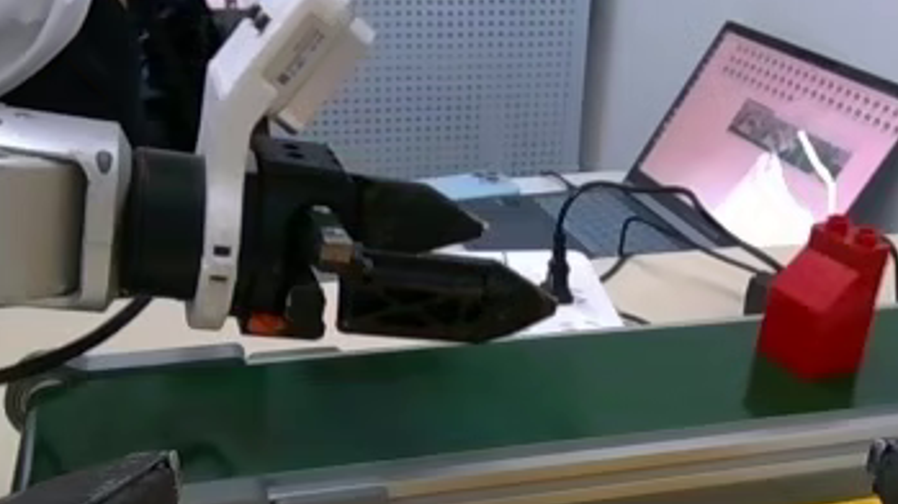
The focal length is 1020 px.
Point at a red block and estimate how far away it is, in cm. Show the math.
Location: (824, 297)
Endpoints: (802, 376), (844, 220)
Apparent size = √((844 − 802)² + (376 − 220)²) = 162 px
Physical size ≈ 6.4 cm
Distance = focal length × physical size ÷ apparent size = 1020 × 6.4 ÷ 162 = 40.3 cm
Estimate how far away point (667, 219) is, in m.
0.804
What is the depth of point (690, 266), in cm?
71.0
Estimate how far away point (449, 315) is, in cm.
34.0
